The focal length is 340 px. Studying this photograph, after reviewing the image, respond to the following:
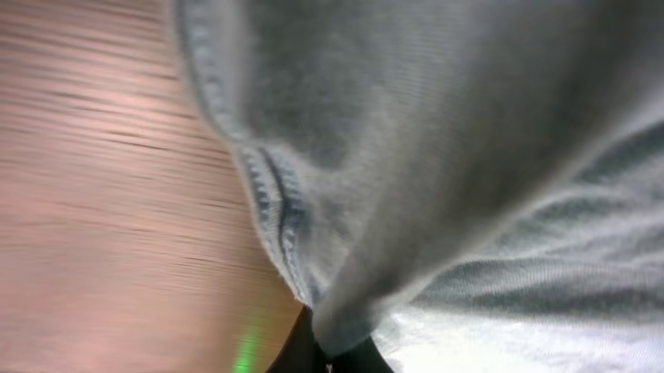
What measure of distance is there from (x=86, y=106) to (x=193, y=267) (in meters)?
0.052

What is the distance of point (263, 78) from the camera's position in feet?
0.207

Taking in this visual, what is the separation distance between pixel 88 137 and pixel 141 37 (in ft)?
0.089

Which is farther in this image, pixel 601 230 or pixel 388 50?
pixel 601 230

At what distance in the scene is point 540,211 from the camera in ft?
0.276

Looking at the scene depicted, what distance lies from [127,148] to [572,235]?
0.108 metres

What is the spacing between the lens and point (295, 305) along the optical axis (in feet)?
0.355

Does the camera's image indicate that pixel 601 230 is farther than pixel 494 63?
Yes

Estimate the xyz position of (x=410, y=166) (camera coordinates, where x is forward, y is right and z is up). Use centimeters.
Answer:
(7.9, 1.8, 0.5)

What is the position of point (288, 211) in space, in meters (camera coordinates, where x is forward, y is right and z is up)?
(0.083, -0.011, -0.006)

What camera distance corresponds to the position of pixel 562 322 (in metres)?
0.109

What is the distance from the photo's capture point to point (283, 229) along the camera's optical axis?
0.280 feet

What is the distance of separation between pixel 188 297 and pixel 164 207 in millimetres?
45

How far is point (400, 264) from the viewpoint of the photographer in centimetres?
9.1

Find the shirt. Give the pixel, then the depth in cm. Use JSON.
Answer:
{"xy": [436, 155], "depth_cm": 7.7}

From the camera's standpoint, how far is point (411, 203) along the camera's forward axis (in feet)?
0.276

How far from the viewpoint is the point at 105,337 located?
0.146 metres

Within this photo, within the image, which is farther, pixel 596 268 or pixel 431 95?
pixel 596 268
